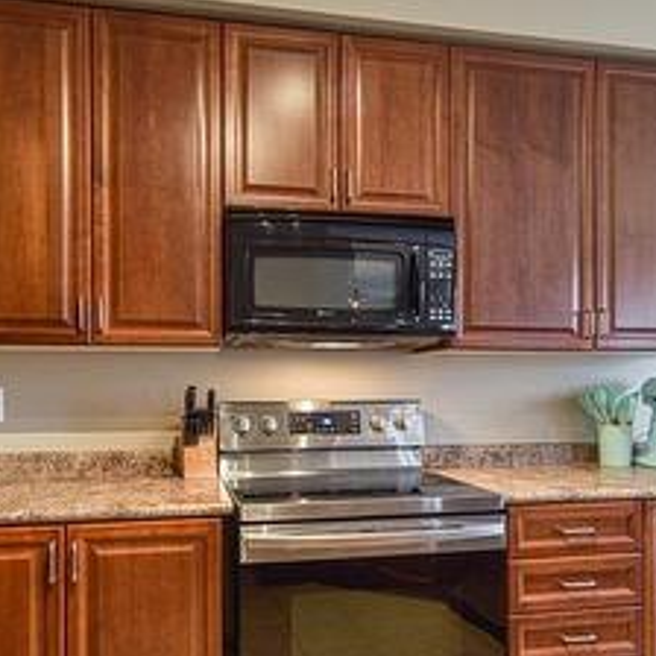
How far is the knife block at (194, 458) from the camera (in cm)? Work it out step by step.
Opposite edges: (201, 436), (201, 481)
Physical span ≈ 14.1 cm
Span in pixels = 481 − 436 = 45 px
Focal length ≈ 730 px
Distance from the camera = focal length × physical span ÷ span in pixels = 730 × 14.1 ÷ 45 = 228.7 cm
